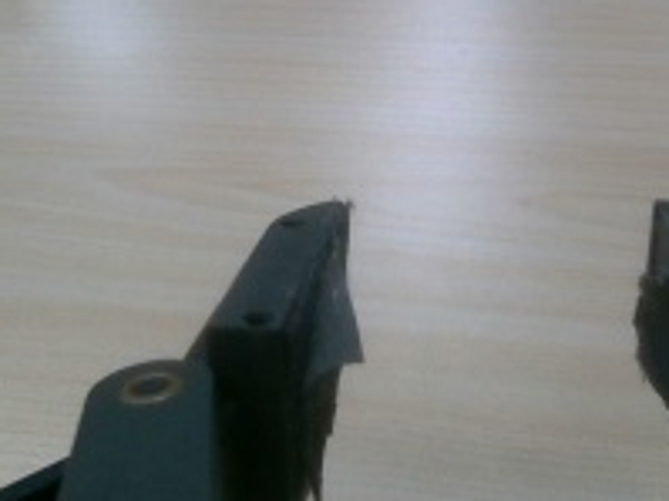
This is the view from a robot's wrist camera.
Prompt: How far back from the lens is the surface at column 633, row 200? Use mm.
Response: About 236mm from the camera.

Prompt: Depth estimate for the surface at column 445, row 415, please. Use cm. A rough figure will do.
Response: Around 18cm.

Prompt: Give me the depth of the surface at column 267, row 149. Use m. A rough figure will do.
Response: 0.28m from the camera.

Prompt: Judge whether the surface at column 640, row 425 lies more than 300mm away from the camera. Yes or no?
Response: No

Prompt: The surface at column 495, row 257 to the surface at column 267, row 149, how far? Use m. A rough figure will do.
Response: About 0.10m.

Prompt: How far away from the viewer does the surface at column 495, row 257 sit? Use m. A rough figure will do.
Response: Approximately 0.22m.

